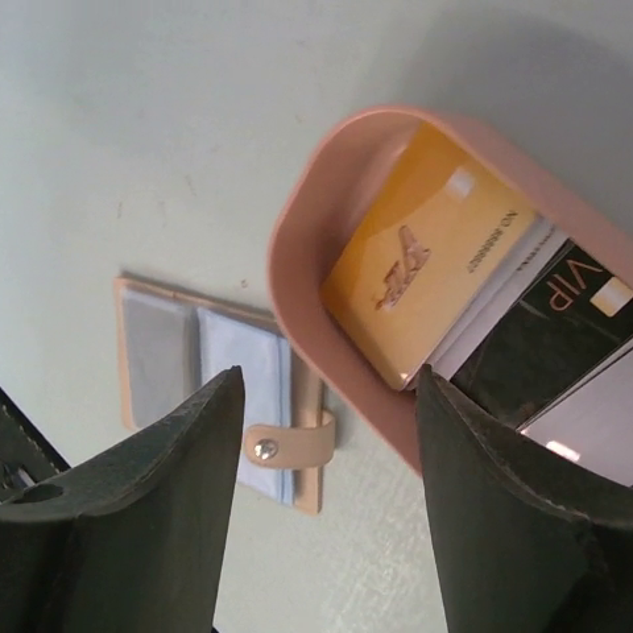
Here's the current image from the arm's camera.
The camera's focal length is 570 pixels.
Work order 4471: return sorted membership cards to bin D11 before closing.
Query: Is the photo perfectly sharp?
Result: No, the image looks somewhat soft and blurry.
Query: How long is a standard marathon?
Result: About 42.2 km
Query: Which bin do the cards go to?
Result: Bin D11
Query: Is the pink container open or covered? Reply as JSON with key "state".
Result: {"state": "open"}
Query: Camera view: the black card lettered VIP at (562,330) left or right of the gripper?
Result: Right
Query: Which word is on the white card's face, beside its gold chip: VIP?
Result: The card lettered VIP is black, not white.
